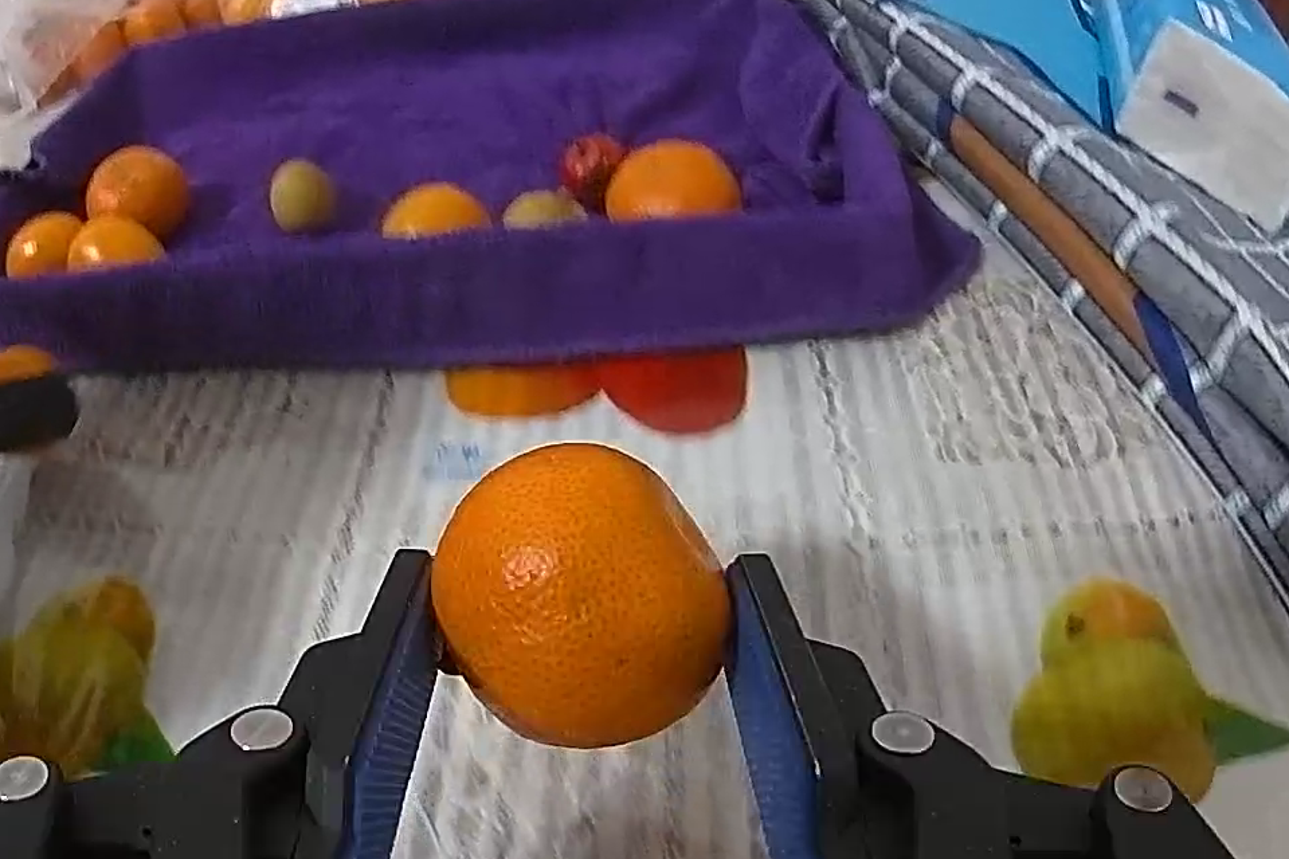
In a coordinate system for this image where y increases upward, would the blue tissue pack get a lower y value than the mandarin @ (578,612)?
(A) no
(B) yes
A
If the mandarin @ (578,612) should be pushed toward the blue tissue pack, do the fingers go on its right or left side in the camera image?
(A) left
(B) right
A
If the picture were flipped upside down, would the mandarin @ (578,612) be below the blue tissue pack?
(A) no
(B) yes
A
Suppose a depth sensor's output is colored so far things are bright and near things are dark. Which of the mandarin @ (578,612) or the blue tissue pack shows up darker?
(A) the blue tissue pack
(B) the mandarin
B
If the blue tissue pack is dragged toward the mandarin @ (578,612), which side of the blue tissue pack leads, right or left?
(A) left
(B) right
A
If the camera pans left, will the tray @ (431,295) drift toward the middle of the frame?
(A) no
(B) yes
B
